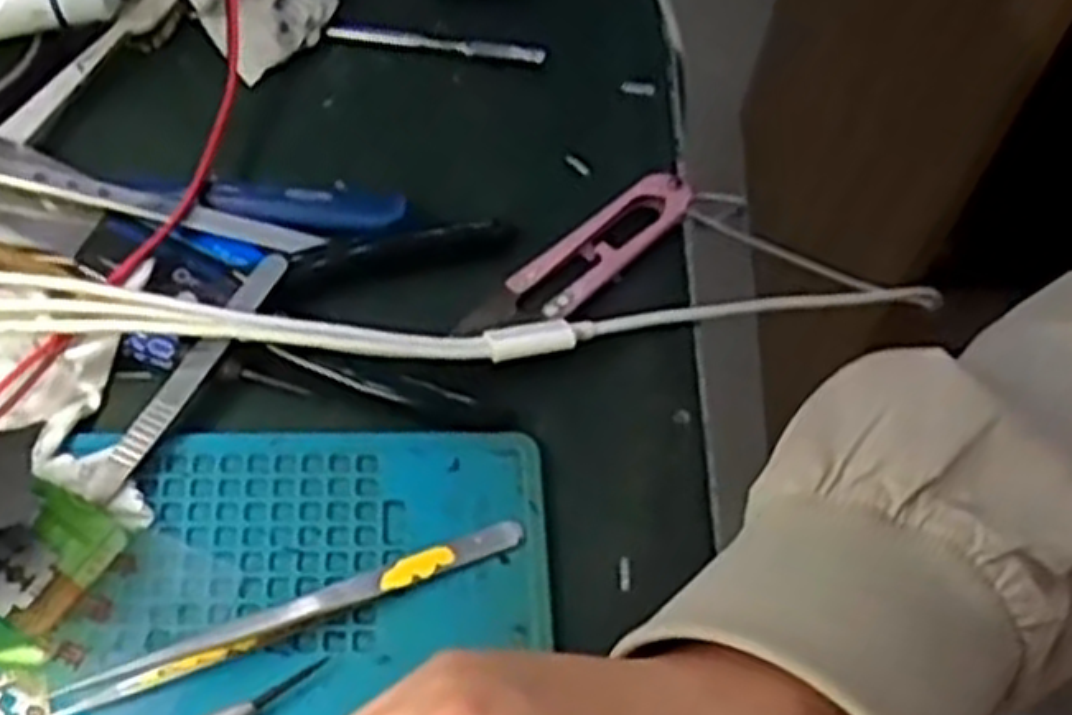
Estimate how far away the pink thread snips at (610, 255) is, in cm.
37.5
